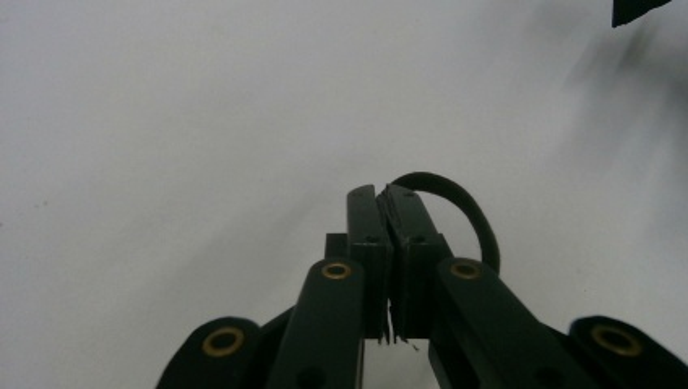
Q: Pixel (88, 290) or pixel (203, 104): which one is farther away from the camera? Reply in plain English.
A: The more distant is pixel (203, 104).
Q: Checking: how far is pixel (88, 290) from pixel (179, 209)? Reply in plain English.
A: My estimate is 4.8 cm.
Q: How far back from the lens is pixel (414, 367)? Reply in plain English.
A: I'd say 14.1 cm.
